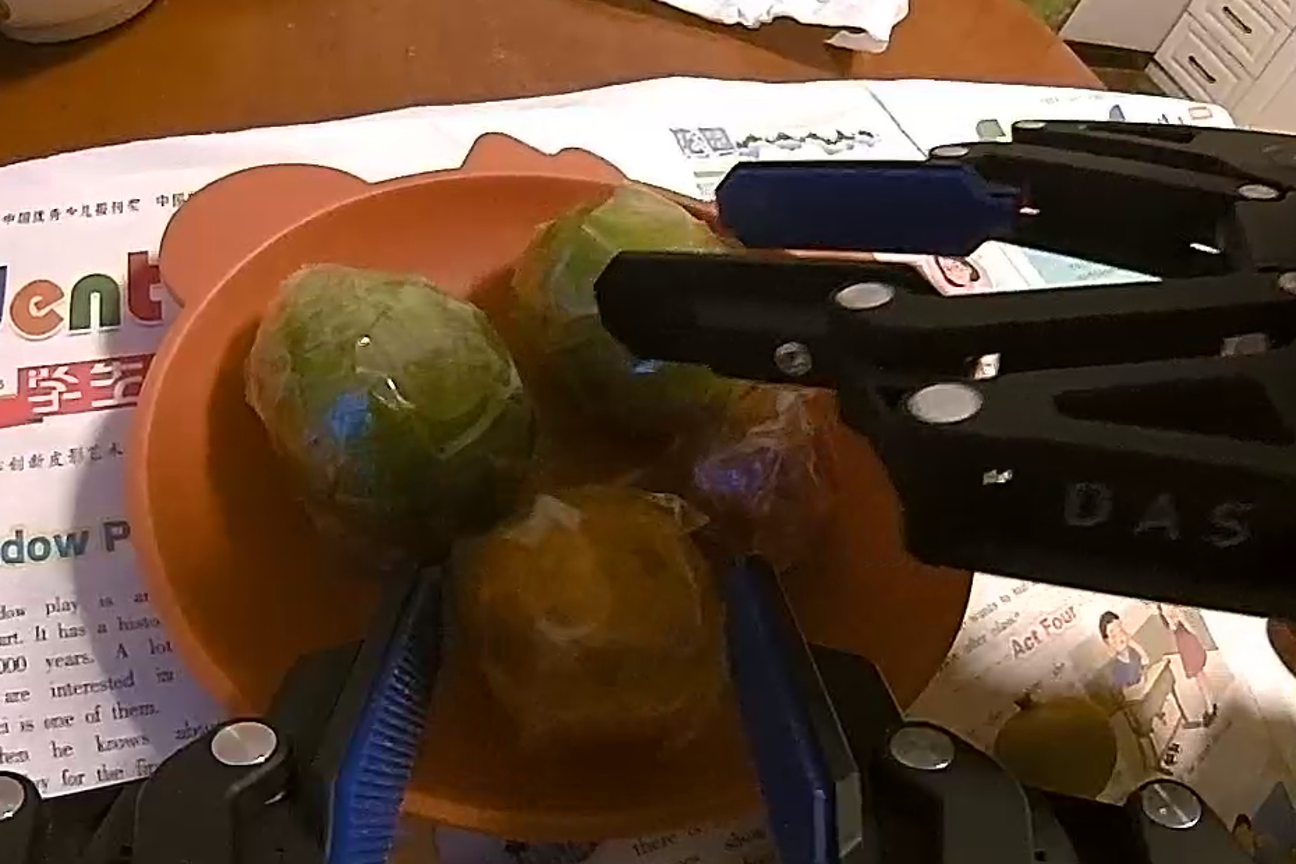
**Question:** In terms of width, is the green fruit at (x=385, y=385) smaller than 61 mm?
A: Yes B: No
**Answer:** A

**Question:** Going from the green fruit at (x=385, y=385) to the orange plate at (x=245, y=585), what are the camera-frame left/right, up/down and forward/back distances?
A: 26 mm to the left, 33 mm up, 5 mm forward B: 26 mm to the right, 33 mm up, 5 mm forward C: 26 mm to the right, 33 mm down, 5 mm forward D: 26 mm to the left, 33 mm down, 5 mm forward
**Answer:** D

